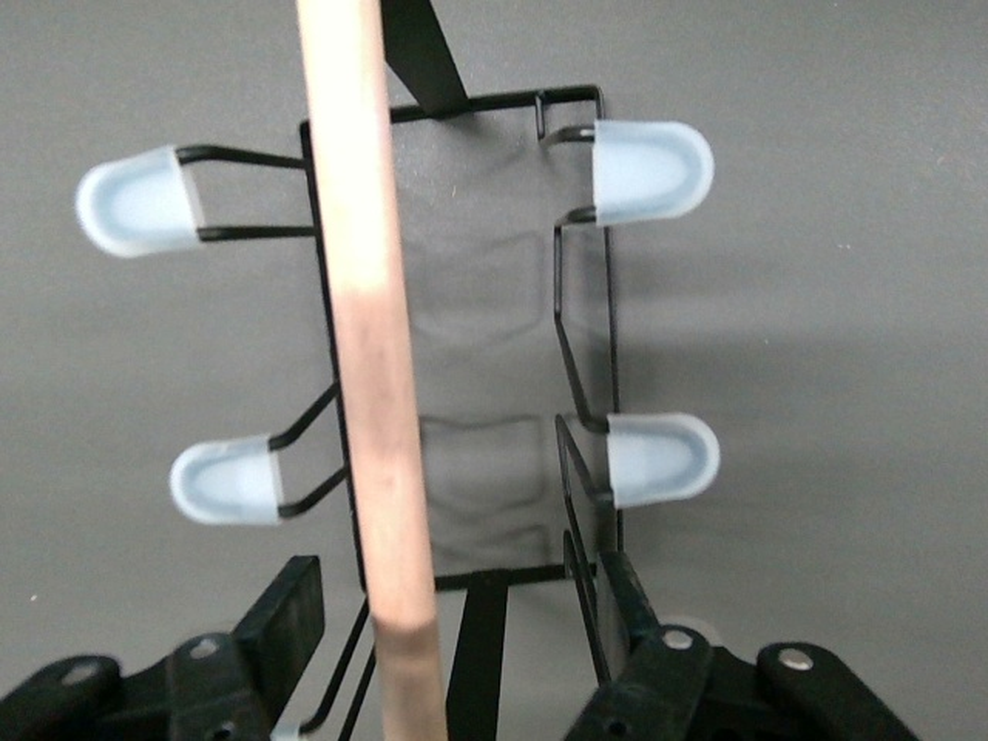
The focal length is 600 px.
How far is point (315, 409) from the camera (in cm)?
29.0
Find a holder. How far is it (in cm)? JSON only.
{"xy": [420, 54], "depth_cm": 18.1}
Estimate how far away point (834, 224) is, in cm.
26.6
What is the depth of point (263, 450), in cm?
13.5
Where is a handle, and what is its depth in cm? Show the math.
Pixel: (371, 340)
Endpoints: (339, 373), (412, 366)
Apparent span = √((412 − 339)² + (373 − 366)²) = 73 px
Actual span ≈ 1.3 cm
Depth = focal length × actual span / apparent span = 600 × 1.3 / 73 = 10.7 cm
